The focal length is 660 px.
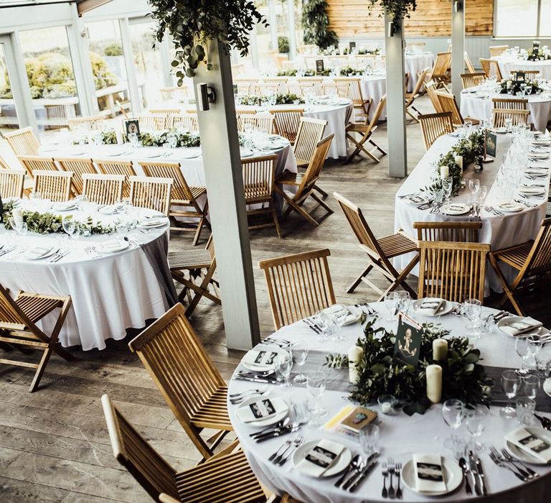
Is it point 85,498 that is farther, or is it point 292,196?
point 292,196

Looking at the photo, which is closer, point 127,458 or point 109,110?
point 127,458

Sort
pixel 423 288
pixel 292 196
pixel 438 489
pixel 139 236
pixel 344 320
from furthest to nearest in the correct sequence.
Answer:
pixel 292 196 > pixel 139 236 > pixel 423 288 > pixel 344 320 > pixel 438 489

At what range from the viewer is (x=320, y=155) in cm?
778

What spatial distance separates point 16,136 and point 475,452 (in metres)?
8.46

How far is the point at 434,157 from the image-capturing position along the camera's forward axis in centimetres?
712

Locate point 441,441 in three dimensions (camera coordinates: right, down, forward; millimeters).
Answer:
(710, 811, 2832)

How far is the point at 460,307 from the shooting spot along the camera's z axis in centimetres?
386

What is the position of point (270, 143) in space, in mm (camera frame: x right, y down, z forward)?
(-68, -1356, 8320)

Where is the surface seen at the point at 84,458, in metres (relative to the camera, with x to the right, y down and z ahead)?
(-1.23, 1.33, 4.25)

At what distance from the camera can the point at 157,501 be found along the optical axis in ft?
9.39

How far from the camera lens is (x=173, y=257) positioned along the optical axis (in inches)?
236

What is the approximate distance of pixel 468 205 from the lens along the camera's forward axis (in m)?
5.64

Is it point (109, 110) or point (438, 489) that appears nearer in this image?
point (438, 489)

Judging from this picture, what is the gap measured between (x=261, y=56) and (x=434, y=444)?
15.7m

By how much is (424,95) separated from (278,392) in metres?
13.4

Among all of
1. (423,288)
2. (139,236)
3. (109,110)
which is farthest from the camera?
(109,110)

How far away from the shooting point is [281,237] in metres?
7.62

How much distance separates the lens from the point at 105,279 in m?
5.32

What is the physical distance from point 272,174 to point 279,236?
0.72 m

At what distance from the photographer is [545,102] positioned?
31.2 feet

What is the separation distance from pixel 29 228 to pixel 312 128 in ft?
13.8

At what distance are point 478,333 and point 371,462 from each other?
114cm
